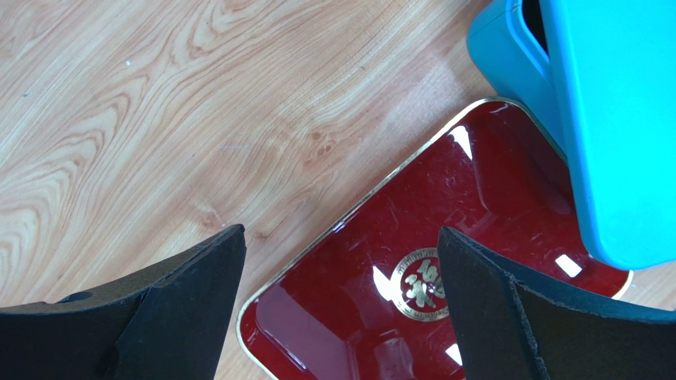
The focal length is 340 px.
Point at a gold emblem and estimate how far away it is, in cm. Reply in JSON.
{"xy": [419, 300], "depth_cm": 24.5}
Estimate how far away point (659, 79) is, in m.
0.159
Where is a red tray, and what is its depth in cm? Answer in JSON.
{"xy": [344, 321], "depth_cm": 24.5}
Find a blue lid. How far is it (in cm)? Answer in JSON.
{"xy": [611, 37], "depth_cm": 15.5}
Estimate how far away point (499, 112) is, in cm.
22.4
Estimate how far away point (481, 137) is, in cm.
22.8
